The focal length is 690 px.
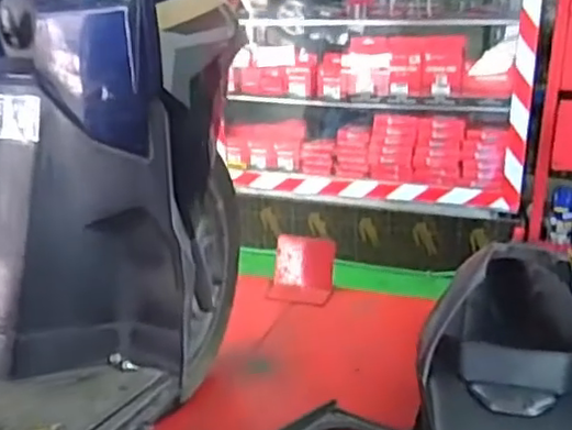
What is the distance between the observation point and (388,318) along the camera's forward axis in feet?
5.175

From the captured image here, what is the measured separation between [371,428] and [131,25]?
2.637 feet

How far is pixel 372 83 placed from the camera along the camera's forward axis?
7.033 ft

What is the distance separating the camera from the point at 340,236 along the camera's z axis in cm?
230.2

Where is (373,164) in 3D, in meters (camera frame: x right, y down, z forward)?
(0.279, -0.161, 2.225)

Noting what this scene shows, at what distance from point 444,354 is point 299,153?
1.251m

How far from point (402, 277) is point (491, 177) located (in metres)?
0.427

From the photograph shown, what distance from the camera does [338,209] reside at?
2272 mm

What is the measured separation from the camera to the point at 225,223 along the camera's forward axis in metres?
1.377

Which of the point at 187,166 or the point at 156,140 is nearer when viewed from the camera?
the point at 156,140

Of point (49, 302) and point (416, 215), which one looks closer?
point (49, 302)

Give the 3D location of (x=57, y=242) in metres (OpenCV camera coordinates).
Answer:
(-0.279, 0.034, 0.835)

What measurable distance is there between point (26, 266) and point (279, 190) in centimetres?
153.1

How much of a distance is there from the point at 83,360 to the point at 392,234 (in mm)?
1466

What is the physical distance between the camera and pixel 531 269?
4.384 ft

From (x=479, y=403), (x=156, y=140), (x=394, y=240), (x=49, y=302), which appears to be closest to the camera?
(x=156, y=140)

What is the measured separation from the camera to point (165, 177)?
0.802m

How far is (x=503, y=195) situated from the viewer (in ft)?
6.817

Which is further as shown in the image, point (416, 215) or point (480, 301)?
point (416, 215)

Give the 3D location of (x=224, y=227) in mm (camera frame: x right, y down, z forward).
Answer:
(-123, 24, 1379)

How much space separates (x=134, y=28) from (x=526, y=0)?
1.430 metres

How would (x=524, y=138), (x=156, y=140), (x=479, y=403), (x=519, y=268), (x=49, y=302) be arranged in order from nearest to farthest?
(x=156, y=140)
(x=49, y=302)
(x=479, y=403)
(x=519, y=268)
(x=524, y=138)

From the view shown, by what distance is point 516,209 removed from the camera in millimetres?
2072
